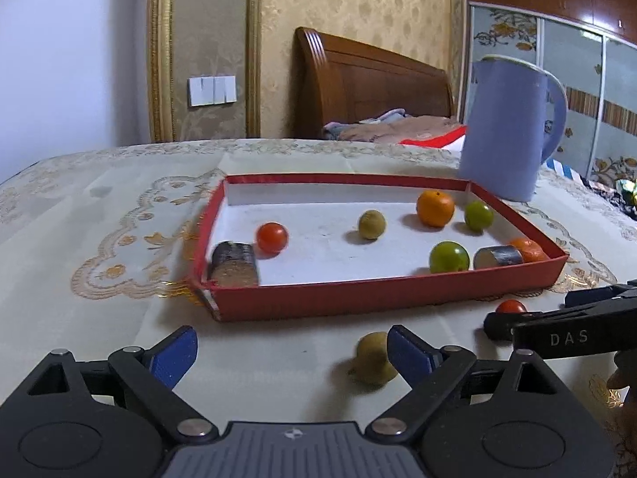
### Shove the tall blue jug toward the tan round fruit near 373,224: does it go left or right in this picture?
left

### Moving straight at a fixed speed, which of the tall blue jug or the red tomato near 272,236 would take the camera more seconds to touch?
the tall blue jug

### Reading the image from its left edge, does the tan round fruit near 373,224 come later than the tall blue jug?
no

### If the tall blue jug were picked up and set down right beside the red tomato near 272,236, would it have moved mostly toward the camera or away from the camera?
toward the camera

